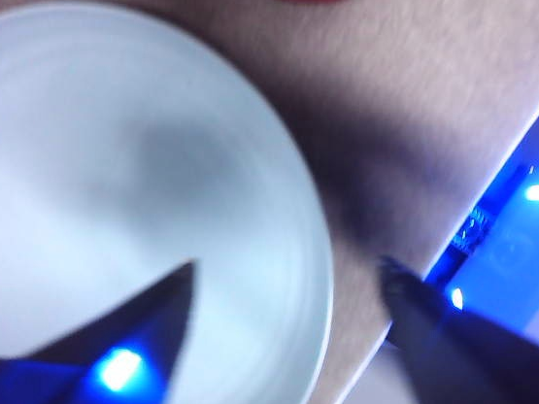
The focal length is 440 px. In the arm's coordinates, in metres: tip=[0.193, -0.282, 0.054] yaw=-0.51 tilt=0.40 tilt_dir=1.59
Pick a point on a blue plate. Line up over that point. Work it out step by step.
Blue plate: at (137, 172)
Where the gripper would land: (310, 249)
Gap right in the picture ≈ -0.074 m
Gap up in the picture ≈ 0.031 m
Picture right, in the arm's axes = (cos(yaw), sin(yaw)) = (cos(-0.51), sin(-0.51)) = (0.873, -0.488)
Picture up, in the arm's axes = (-sin(yaw), cos(yaw)) = (0.488, 0.873)
Move = gap right · picture right + gap up · picture up = -0.074 · (0.873, -0.488) + 0.031 · (0.488, 0.873) = (-0.049, 0.063) m
Target = tip + move = (0.193, -0.282) + (-0.049, 0.063) = (0.144, -0.219) m
Distance to move = √((-0.049)² + 0.063²) = 0.080 m
Lined up before the move (within 0.02 m)? 0.080 ≥ 0.02, so no
